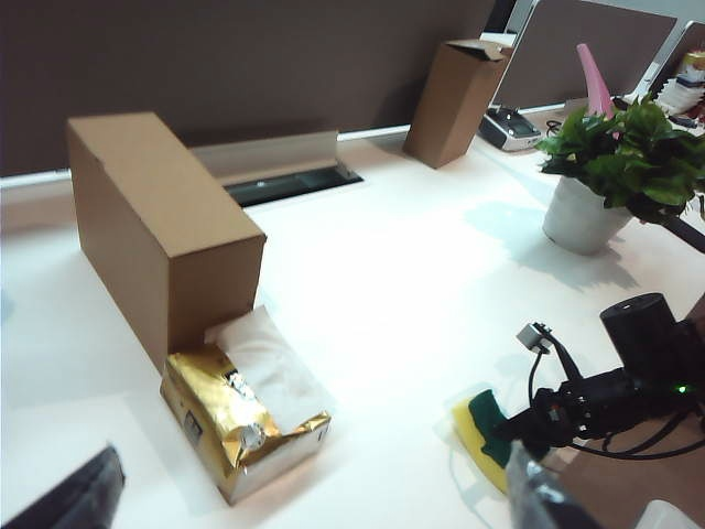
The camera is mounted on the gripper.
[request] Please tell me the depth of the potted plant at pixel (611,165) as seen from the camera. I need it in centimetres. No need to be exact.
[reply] approx. 82 centimetres
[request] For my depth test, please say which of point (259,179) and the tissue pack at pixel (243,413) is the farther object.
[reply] point (259,179)
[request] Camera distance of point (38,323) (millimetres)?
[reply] approx. 519 millimetres
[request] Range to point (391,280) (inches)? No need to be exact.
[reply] approx. 29 inches
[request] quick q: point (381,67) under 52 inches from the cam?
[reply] yes
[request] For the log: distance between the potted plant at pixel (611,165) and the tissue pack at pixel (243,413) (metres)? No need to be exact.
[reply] approx. 0.70 metres
